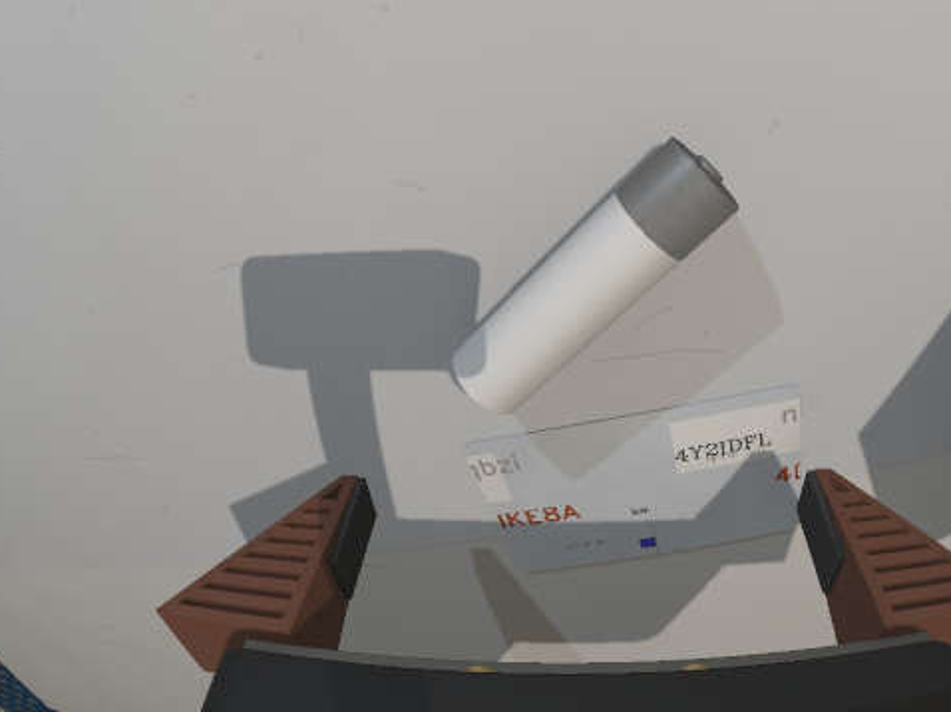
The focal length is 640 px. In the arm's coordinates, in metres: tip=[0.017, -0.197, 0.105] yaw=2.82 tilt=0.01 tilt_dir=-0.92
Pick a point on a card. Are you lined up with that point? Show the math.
Card: at (645, 480)
Spot straight below the gripper: (586, 436)
Error right in the image ≈ 0.016 m
Error up in the image ≈ -0.016 m
Image right, in the arm's axes = (cos(yaw), sin(yaw)) = (cos(2.82), sin(2.82)) = (-0.949, 0.316)
Image up, in the arm's axes = (-sin(yaw), cos(yaw)) = (-0.316, -0.949)
Move = error right × image right + error up × image up = 0.016 × (-0.949, 0.316) + (-0.016) × (-0.316, -0.949) = (-0.010, 0.020) m
Target = tip + move = (0.017, -0.197) + (-0.010, 0.020) = (0.007, -0.177) m
Distance to move = √((-0.010)² + 0.020²) = 0.022 m
Lined up (within 0.02 m)? 0.022 ≥ 0.02, so no
